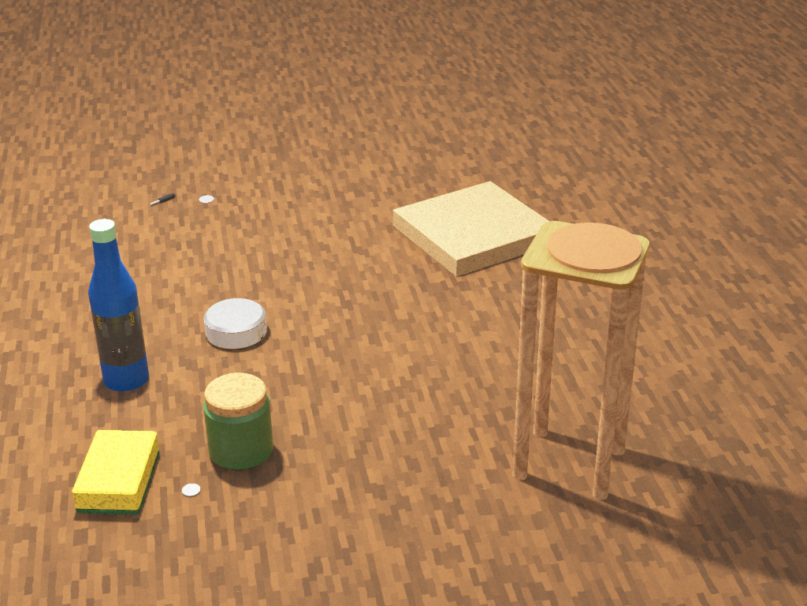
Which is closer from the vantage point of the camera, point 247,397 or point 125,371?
point 247,397

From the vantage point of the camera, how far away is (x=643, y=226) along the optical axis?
1.982m

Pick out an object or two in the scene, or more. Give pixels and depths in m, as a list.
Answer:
- can (235, 323): 1.692 m
- coaster (594, 247): 1.333 m

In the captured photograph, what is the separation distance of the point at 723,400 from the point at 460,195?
604 millimetres

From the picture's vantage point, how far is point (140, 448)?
1472 millimetres

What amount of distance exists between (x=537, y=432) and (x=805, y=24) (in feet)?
5.275

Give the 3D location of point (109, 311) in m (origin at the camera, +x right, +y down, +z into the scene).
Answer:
(-0.368, 0.010, 1.557)

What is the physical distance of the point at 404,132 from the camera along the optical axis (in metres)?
2.290

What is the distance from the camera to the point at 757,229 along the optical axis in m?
1.972

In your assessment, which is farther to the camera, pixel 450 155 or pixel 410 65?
pixel 410 65

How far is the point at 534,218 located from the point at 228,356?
1.811 ft

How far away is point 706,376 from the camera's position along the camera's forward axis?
1.640 meters

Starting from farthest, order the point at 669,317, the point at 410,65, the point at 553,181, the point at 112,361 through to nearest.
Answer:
1. the point at 410,65
2. the point at 553,181
3. the point at 669,317
4. the point at 112,361

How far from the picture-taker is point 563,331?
5.688 ft

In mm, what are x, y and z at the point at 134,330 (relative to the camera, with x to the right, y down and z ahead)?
(-344, 35, 1587)

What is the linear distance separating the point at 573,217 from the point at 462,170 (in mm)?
245

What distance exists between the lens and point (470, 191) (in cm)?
202.5

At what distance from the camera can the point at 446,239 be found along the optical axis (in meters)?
1.892
